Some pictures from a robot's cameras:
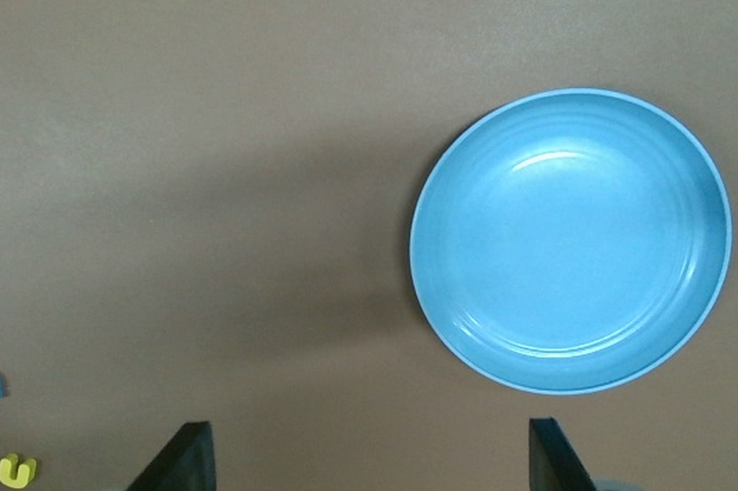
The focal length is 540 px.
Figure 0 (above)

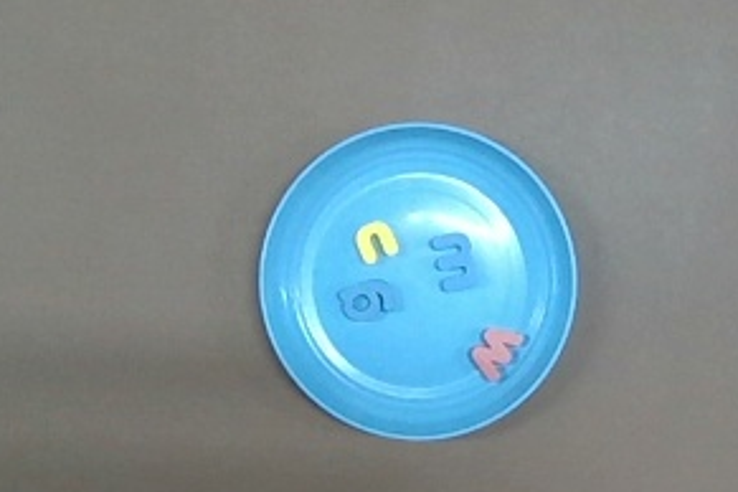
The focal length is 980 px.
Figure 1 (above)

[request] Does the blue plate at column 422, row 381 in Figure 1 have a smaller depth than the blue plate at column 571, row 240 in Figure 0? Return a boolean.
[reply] False
